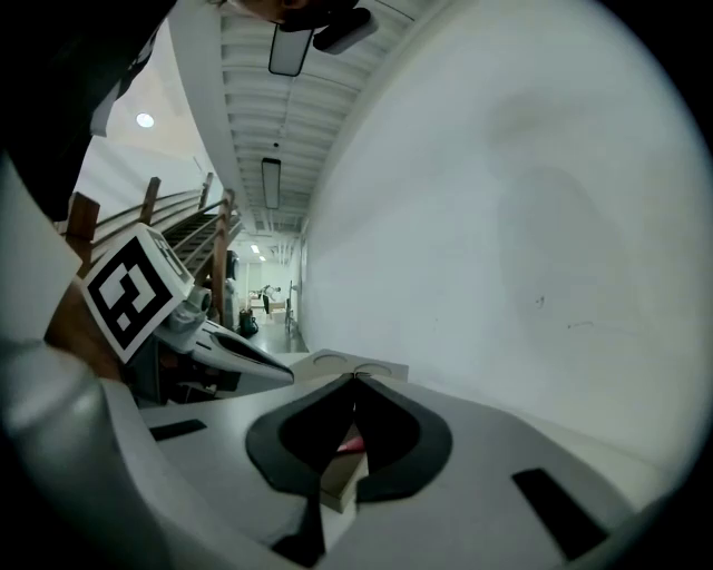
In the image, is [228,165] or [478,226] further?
[228,165]

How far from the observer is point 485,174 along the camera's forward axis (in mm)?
297

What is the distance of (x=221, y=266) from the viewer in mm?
2070

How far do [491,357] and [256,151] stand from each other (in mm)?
3293

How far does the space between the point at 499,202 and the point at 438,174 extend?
22.6cm

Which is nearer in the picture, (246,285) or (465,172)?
(465,172)

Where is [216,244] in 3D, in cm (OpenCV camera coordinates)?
(-216.1, -58.5, 205.9)

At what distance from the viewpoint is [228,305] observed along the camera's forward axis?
247.5 cm

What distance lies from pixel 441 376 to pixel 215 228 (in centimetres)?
319.9

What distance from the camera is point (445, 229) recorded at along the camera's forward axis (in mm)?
419

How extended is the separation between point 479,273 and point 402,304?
0.286 meters

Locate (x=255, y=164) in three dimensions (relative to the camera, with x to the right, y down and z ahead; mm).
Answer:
(-1730, -1987, 2190)

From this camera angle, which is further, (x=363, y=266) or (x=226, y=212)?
(x=226, y=212)

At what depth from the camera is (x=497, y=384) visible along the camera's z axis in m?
0.250

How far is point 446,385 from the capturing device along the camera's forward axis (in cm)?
36.1

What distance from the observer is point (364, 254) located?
869 millimetres

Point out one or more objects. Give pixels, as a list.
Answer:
- box (340, 482)
- pink makeup stick (350, 446)

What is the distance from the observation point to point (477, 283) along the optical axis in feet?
1.089
